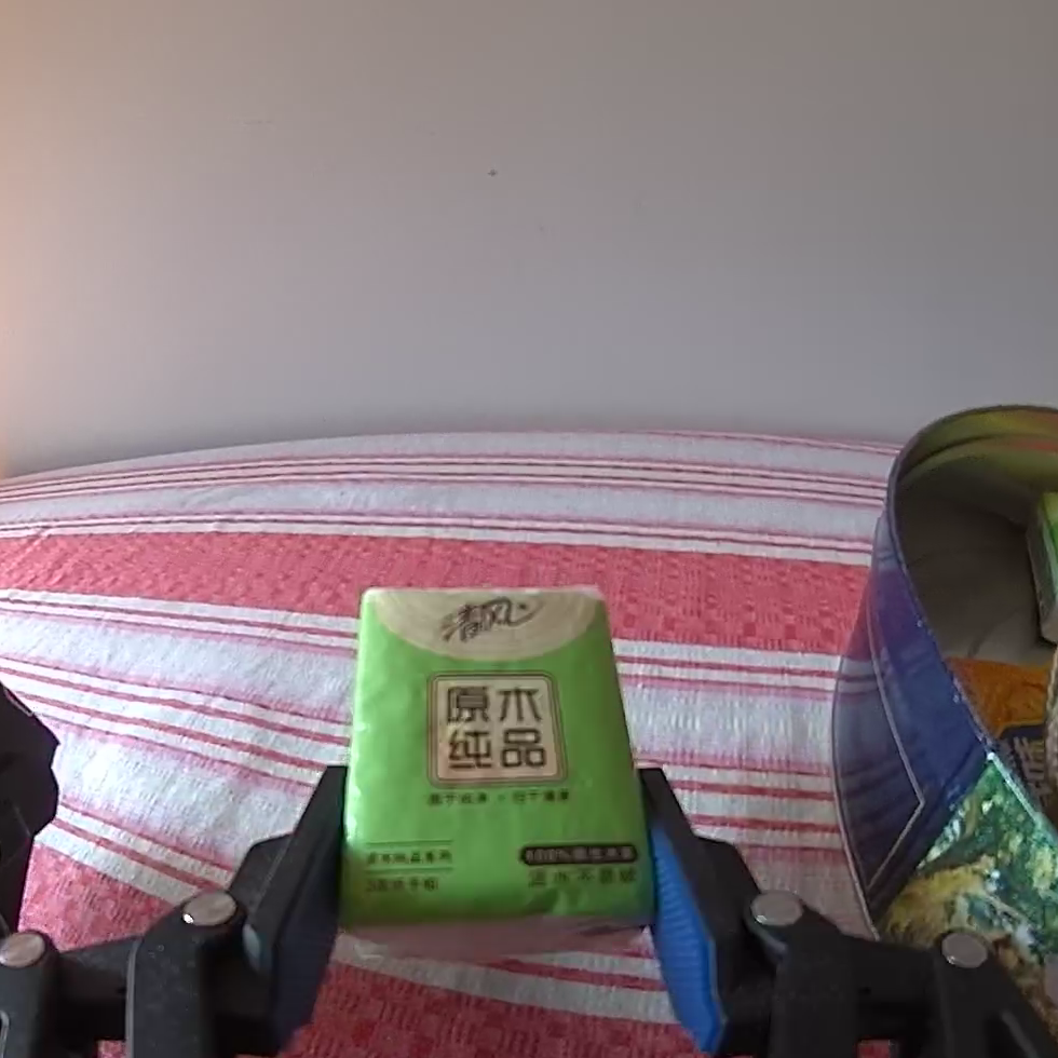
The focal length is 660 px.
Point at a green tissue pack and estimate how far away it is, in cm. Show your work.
Pixel: (493, 787)
Opposite edges: (349, 772), (635, 772)
Span in the image = 635 − 349 = 286 px
True span ≈ 4.4 cm
Depth = focal length × true span / span in the image = 660 × 4.4 / 286 = 10.2 cm
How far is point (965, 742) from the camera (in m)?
0.09
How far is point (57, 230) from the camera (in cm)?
30.9
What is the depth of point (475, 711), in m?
0.10
